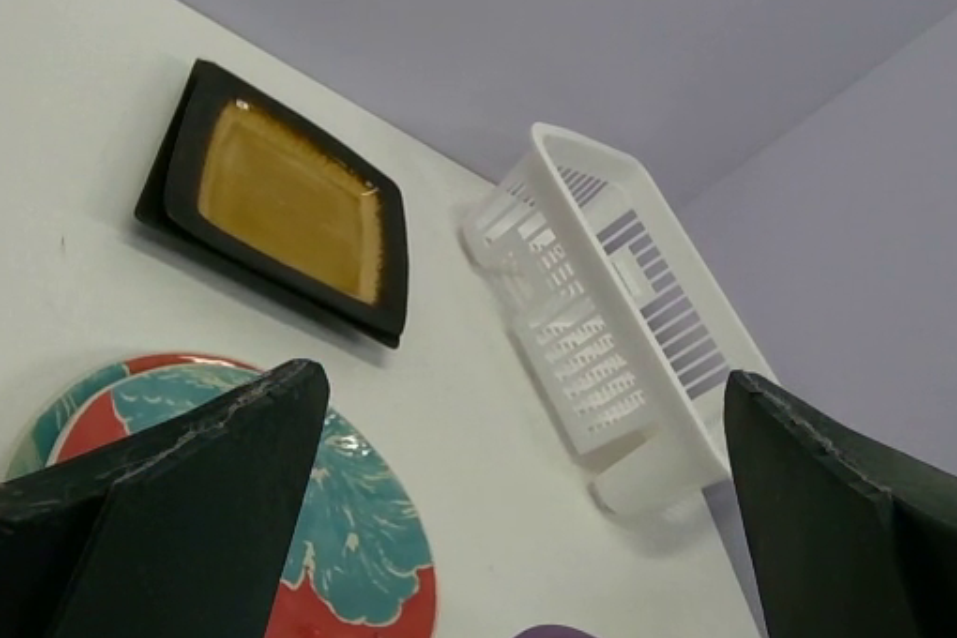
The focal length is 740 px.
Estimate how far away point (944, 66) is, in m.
0.904
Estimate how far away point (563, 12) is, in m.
0.772
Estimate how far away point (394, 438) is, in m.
0.547
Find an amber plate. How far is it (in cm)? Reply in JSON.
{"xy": [276, 205], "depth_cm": 56.2}
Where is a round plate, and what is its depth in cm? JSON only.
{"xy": [355, 605], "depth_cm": 40.7}
